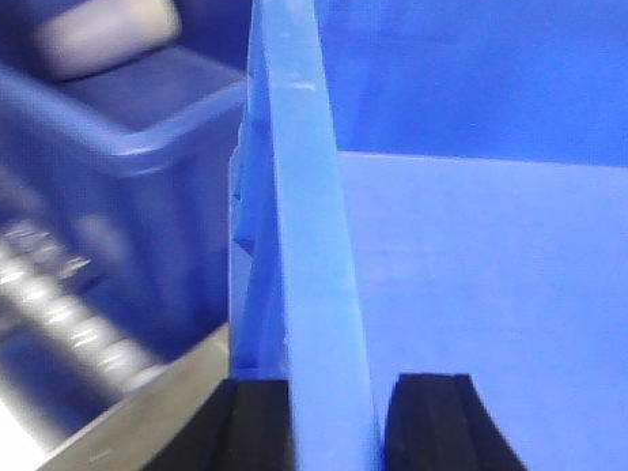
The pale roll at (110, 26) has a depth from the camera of 0.70 m.
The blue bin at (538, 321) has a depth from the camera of 0.32 m.
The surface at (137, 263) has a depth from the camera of 0.42 m.
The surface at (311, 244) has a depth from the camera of 0.11 m.
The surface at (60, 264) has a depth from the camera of 0.50 m.
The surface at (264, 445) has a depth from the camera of 0.09 m.
